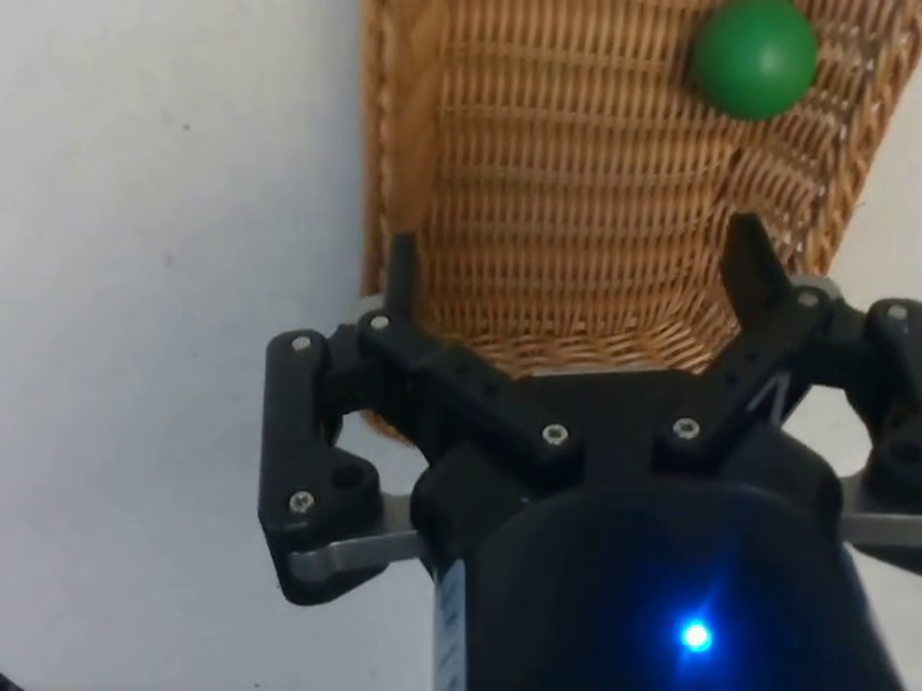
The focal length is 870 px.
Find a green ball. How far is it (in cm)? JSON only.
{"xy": [757, 51], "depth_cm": 31.8}
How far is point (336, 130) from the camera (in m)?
0.37
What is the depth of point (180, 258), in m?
0.41
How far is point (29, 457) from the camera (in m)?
0.49
